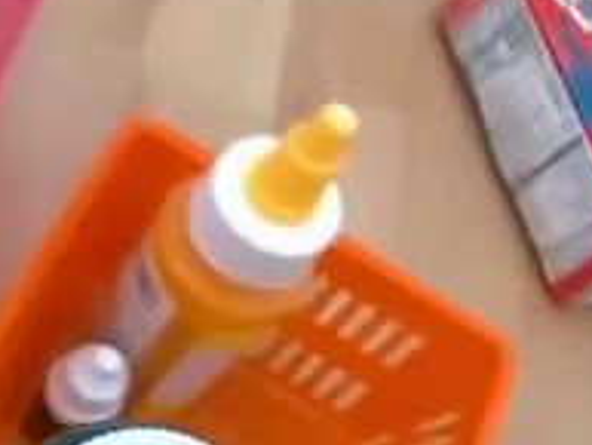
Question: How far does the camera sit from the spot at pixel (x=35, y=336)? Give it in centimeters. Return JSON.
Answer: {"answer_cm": 23.8}

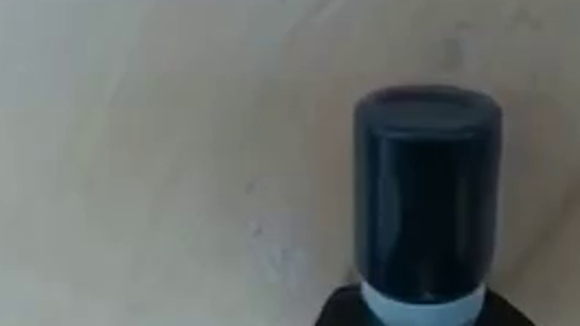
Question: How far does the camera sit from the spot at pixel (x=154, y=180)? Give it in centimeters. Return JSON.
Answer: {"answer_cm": 10.3}

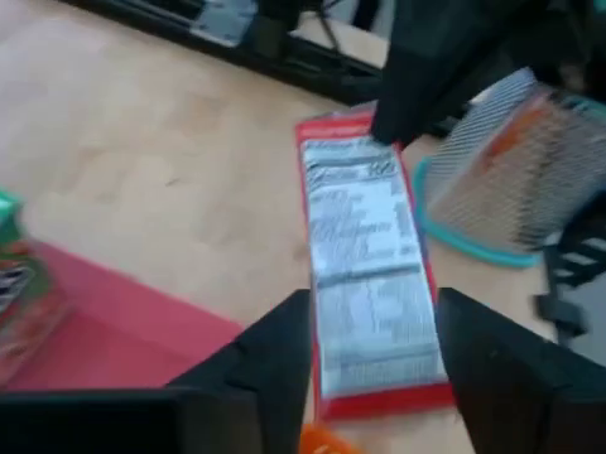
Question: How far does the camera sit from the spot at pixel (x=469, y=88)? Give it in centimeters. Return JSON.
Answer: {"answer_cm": 14.5}

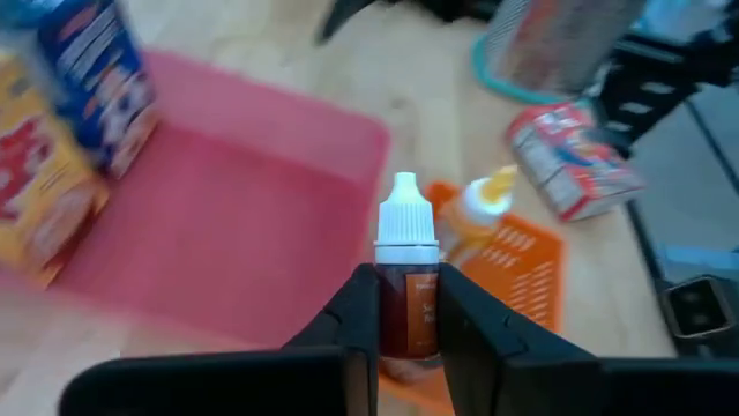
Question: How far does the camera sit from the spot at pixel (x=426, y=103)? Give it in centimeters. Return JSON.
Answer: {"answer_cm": 42.1}

